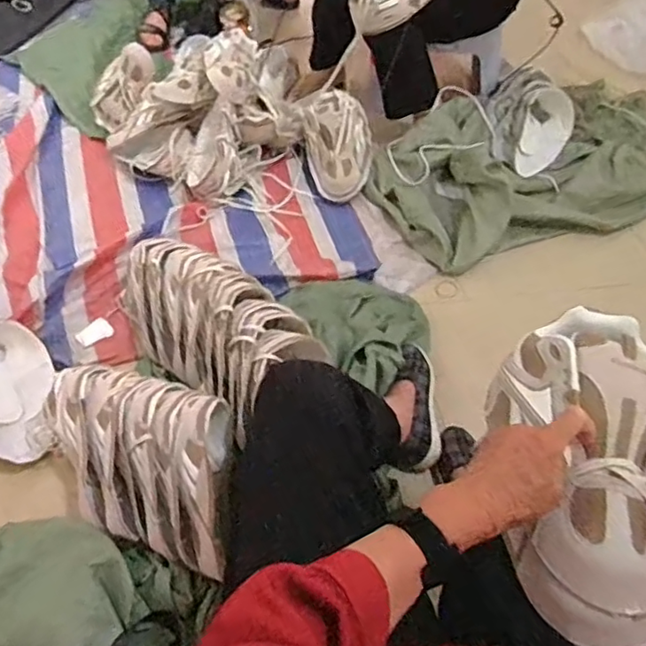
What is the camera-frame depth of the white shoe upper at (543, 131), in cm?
157.0
